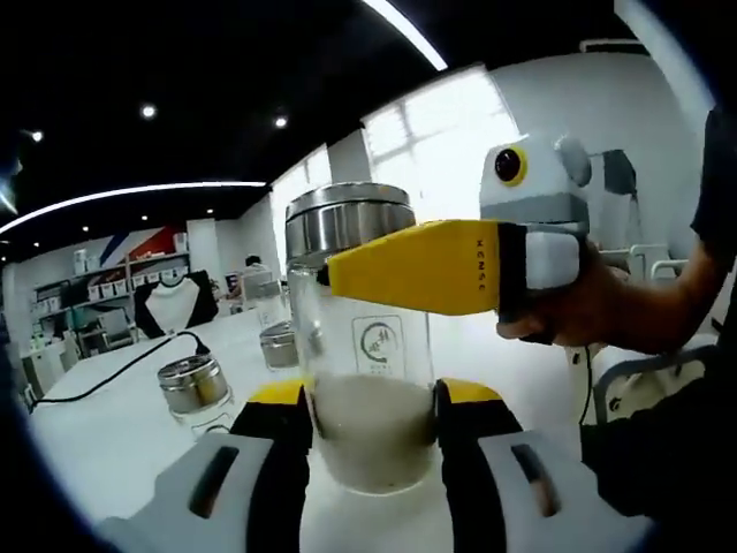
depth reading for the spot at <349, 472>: 0.3 feet
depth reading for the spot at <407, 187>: 8.3 feet
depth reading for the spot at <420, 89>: 7.0 feet
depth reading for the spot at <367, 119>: 8.6 feet
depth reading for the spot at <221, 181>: 9.8 feet
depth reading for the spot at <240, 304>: 7.7 feet
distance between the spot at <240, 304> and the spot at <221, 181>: 6.8 feet
